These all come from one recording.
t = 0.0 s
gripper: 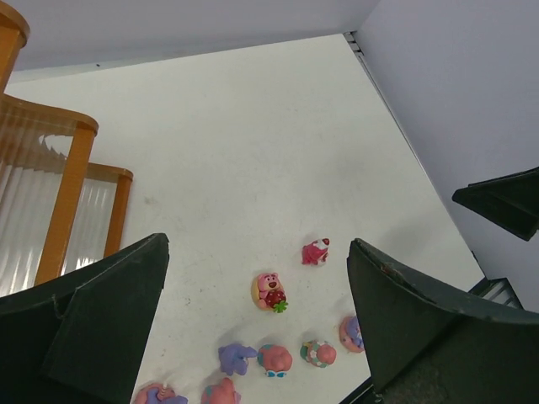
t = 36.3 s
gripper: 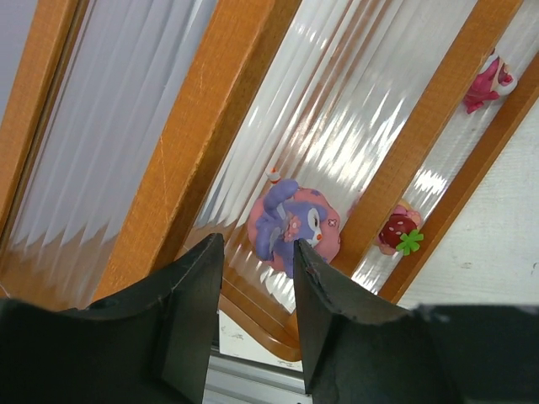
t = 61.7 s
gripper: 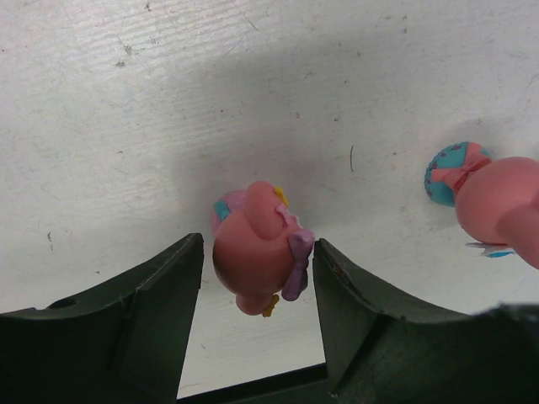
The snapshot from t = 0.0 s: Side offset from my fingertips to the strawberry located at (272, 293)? 10 mm to the right.
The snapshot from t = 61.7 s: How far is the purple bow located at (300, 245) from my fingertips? 26 mm.
